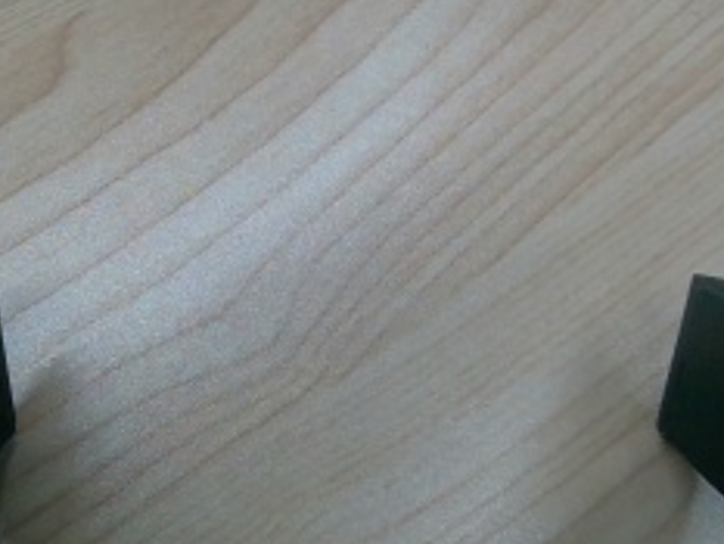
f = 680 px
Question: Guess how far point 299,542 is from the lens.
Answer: Somewhere near 112 millimeters.

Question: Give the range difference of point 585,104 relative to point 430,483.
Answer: 42 millimeters farther.

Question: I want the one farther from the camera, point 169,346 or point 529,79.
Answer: Point 529,79, I'd say.

